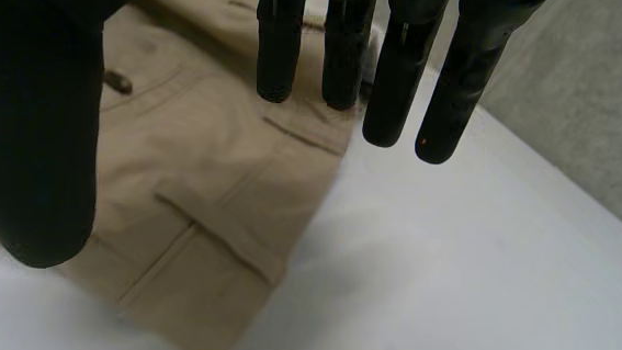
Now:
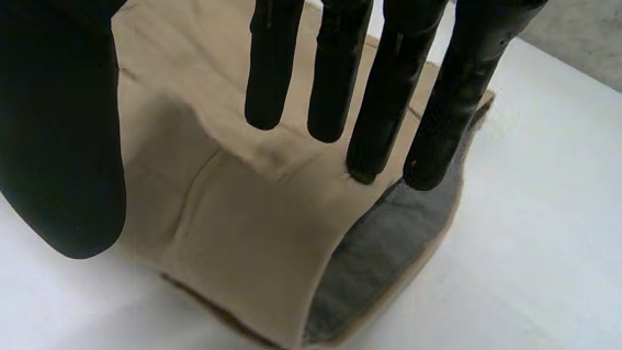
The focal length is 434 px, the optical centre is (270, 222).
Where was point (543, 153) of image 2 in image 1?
[561, 301]
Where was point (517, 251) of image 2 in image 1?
out of view
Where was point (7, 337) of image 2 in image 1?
out of view
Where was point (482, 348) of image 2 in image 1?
out of view
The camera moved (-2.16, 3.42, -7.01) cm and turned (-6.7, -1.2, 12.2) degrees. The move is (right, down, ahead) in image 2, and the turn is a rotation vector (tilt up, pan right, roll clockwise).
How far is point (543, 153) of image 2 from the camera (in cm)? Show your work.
Match in image 1: (561, 301)
Lens distortion: small
Without the rotation = (561, 301) rotated by (6.7, 1.2, -12.2) degrees = (577, 186)
Disparity in x = 577 - 543 = 34 px
Pixels from centre = 577 - 270 = 307 px
Depth = (focal length * move right - pixels from centre * move ahead) / disparity = (434 * (-2.16) - 307 * (-7.01)) / 34 = (-937.44 - (-2152.07)) / 34 = 1214.63 / 34 = 35.7 cm
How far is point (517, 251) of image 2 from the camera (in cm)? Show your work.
Match in image 1: out of view, so can't triangulate
Depth ~ 25.5 cm
